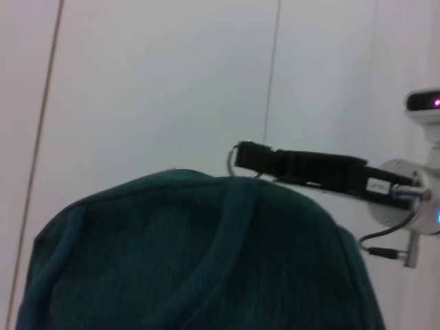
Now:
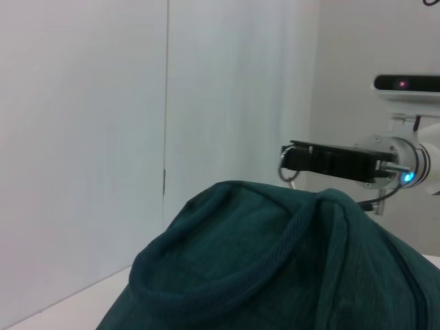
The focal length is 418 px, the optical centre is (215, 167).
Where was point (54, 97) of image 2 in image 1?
[138, 146]
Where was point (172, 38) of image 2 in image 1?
[268, 113]
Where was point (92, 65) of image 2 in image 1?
[179, 124]
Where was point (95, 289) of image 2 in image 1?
out of view
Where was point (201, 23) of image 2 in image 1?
[302, 104]
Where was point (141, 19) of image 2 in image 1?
[235, 92]
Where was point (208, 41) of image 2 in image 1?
[310, 121]
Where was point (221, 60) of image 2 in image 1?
[325, 142]
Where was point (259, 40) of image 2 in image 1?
[375, 129]
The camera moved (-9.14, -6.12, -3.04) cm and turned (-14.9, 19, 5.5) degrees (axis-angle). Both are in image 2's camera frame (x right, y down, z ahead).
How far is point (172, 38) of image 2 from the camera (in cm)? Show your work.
Match in image 1: (268, 113)
Lens distortion: small
Without the rotation = (268, 113) rotated by (14.9, -19, -5.5) degrees = (114, -5)
Disparity in x = 114 − 172 = -58 px
Pixels from centre = 114 − 215 = -101 px
Depth = (focal length × move right − pixels from centre × move ahead) ÷ disparity = (418 × (-9.14) − (-101) × (-3.04)) ÷ (-58) = (-3820.52 − 307.04) ÷ (-58) = -4127.56 ÷ (-58) = 71.2 cm
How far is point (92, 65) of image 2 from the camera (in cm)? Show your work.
Match in image 1: (179, 124)
Lens distortion: small
Without the rotation = (179, 124) rotated by (14.9, -19, -5.5) degrees = (11, 9)
Disparity in x = 11 − 92 = -81 px
Pixels from centre = 11 − 215 = -204 px
Depth = (focal length × move right − pixels from centre × move ahead) ÷ disparity = (418 × (-9.14) − (-204) × (-3.04)) ÷ (-81) = (-3820.52 − 620.16) ÷ (-81) = -4440.68 ÷ (-81) = 54.8 cm
